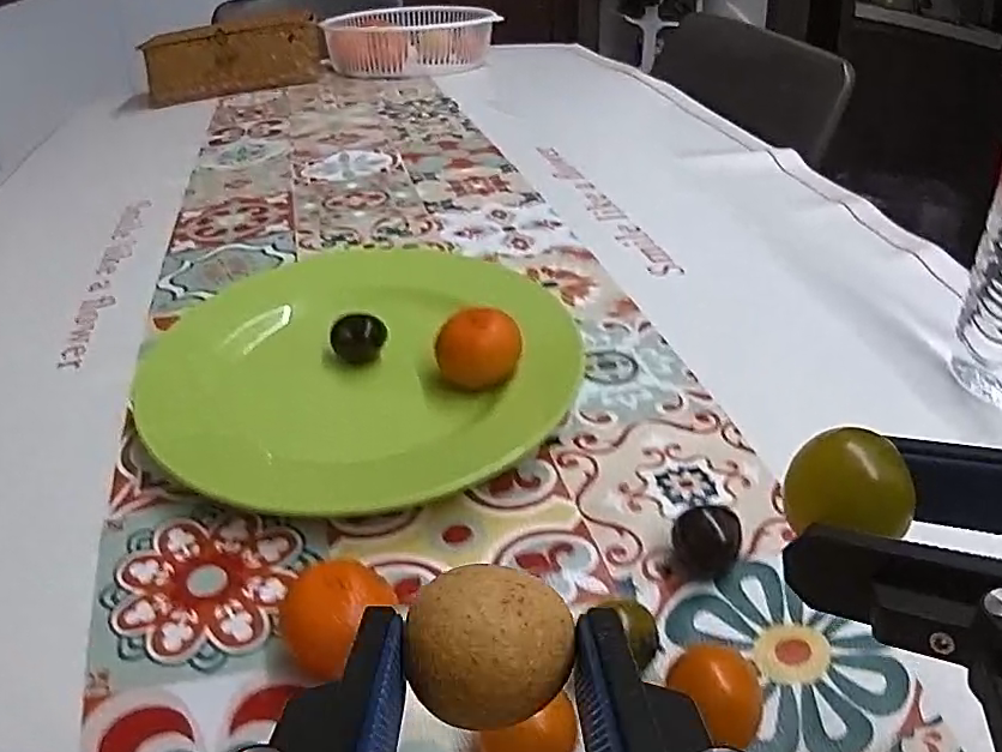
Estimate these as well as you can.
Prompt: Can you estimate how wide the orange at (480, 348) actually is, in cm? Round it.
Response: 4

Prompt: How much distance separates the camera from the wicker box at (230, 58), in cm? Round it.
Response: 89

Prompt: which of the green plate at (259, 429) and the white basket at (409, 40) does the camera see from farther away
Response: white basket

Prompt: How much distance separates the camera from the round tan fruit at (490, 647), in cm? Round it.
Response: 10

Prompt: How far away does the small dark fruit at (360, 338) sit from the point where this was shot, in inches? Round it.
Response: 14

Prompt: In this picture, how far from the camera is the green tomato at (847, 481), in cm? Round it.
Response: 14

